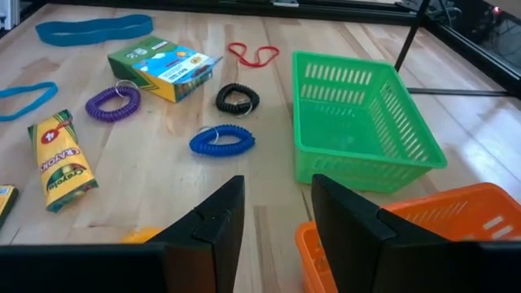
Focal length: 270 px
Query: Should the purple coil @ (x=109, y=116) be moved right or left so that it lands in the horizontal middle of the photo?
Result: right
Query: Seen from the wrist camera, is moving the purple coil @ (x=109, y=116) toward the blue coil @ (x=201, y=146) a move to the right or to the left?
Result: right
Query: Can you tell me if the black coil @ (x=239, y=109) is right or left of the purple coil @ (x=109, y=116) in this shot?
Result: right
